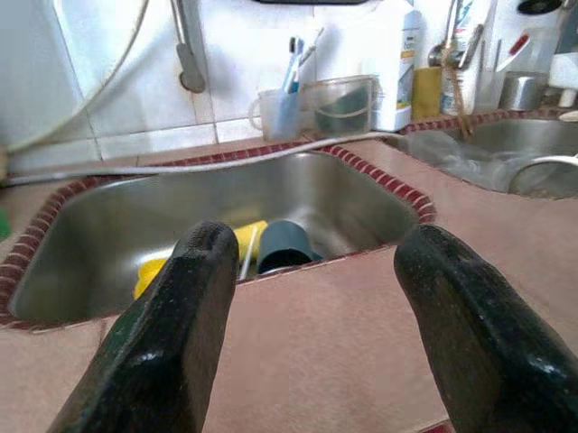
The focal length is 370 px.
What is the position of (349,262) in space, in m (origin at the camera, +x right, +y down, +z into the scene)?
(0.047, 0.040, 0.298)

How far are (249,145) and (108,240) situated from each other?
0.868 ft

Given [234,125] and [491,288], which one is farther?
[234,125]

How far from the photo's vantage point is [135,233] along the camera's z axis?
0.556 meters

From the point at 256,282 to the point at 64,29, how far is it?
0.483 metres

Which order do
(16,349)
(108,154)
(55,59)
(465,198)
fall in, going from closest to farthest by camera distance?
(16,349), (465,198), (55,59), (108,154)

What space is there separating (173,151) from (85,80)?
161 mm

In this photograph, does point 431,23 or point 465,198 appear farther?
point 431,23

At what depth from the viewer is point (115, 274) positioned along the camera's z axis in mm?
528

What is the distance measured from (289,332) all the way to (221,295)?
159mm

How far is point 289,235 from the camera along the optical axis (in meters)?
0.520

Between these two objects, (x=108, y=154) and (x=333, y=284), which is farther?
(x=108, y=154)

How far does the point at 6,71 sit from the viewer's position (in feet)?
1.666

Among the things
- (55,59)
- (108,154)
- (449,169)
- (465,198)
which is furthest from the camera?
(449,169)

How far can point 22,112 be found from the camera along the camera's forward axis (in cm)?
53.1

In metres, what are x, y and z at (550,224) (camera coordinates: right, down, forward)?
(0.237, 0.010, 0.334)

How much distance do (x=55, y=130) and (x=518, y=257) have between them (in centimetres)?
61.6

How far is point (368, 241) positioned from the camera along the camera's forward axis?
1.683ft

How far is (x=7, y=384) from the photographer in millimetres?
210

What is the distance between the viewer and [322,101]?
574 millimetres

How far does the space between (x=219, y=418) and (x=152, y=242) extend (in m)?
0.433

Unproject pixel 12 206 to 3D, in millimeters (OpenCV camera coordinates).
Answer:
(-341, -9, 444)

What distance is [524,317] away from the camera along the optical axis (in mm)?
64
